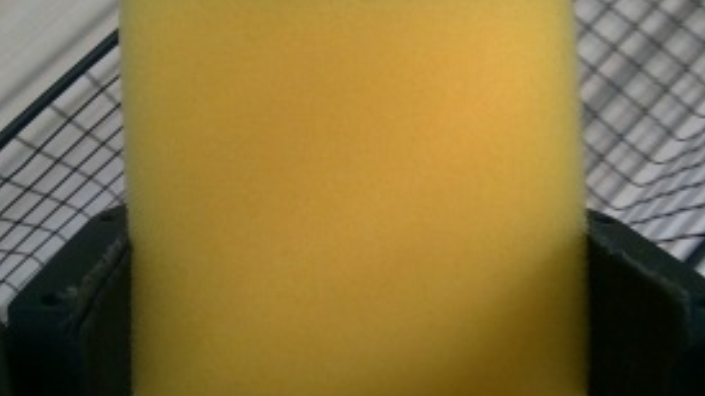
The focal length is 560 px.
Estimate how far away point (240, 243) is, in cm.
7.7
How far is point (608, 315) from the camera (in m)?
0.078
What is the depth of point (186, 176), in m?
0.077
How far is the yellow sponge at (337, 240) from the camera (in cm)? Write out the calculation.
Real span: about 6.4 cm
Endpoints: (135, 248), (583, 232)
Apparent span = sqrt((583 - 135)^2 + (248 - 232)^2) = 448 px
Distance from the camera = focal length * real span / apparent span = 560 * 6.4 / 448 = 8.0 cm
